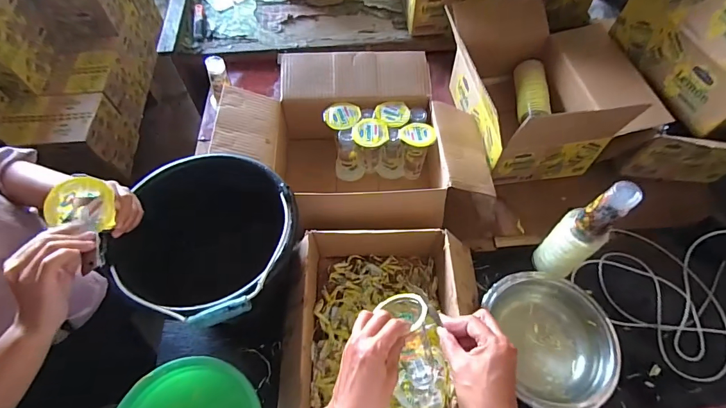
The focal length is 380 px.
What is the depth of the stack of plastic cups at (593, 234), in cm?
67.8
